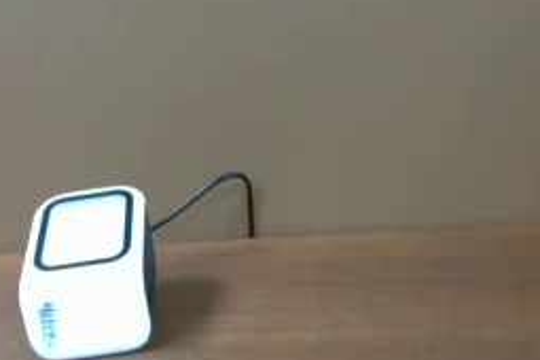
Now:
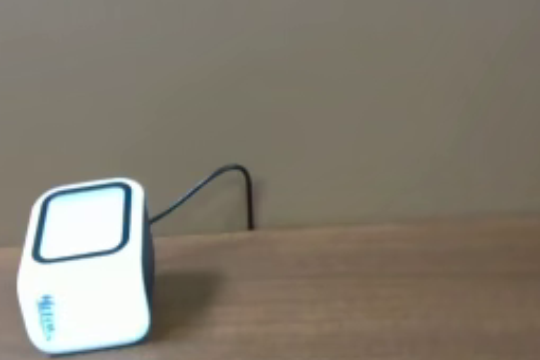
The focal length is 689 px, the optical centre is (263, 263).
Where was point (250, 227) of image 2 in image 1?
[252, 235]
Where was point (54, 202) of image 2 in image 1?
[55, 209]
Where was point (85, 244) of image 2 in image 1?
[87, 252]
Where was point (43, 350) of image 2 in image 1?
[44, 357]
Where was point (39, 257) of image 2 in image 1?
[40, 264]
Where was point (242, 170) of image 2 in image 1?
[243, 178]
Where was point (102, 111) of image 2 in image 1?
[104, 119]
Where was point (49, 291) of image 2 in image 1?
[51, 298]
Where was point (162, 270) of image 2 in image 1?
[163, 277]
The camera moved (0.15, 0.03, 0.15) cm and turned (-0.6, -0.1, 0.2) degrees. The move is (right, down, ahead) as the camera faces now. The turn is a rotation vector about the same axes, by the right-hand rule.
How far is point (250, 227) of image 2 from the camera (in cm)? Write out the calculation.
Match in image 1: (252, 235)
Lens distortion: small
With the camera's turn undone = (252, 235) rotated by (0.6, 0.1, -0.2) degrees = (253, 228)
Disparity in x = 253 - 250 = 3 px, too small to triangulate
Estimated depth ≈ 65.0 cm
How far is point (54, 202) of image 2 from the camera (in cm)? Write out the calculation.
Match in image 1: (55, 209)
Lens distortion: small
With the camera's turn undone = (55, 209) rotated by (0.6, 0.1, -0.2) degrees = (56, 202)
Disparity in x = 56 - 54 = 2 px, too small to triangulate
Estimated depth ≈ 53.5 cm
